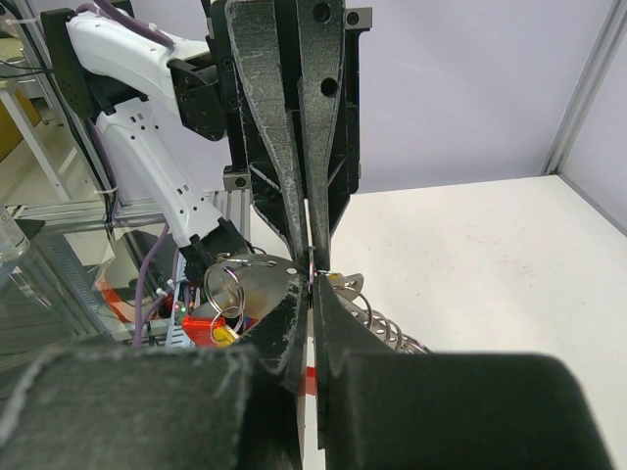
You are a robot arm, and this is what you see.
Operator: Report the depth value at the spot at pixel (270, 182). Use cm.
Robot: The depth of the spot at pixel (270, 182) is 20.1 cm.
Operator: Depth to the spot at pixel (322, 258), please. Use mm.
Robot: The camera is separated from the spot at pixel (322, 258) by 147 mm.
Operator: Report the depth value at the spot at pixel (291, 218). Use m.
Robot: The distance between the lens and the spot at pixel (291, 218) is 0.154 m.
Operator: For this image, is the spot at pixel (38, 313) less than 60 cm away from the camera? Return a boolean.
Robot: false
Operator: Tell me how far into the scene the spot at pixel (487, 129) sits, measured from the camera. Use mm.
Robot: The spot at pixel (487, 129) appears at a camera distance of 834 mm.
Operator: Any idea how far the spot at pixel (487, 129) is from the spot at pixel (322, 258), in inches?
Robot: The spot at pixel (487, 129) and the spot at pixel (322, 258) are 32.3 in apart.
